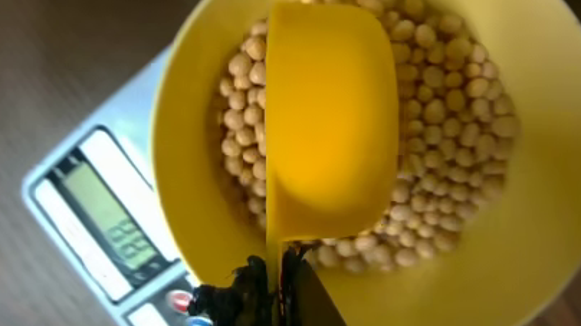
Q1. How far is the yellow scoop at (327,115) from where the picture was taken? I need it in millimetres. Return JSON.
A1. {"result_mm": 99}

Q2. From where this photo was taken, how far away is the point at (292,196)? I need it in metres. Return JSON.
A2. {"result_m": 0.099}

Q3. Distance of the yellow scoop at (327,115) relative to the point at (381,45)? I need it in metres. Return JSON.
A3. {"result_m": 0.024}

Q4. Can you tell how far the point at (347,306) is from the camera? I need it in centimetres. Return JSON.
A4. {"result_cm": 15.4}

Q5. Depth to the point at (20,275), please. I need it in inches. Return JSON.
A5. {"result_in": 9.2}

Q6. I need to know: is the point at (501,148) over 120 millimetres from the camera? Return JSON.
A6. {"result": true}

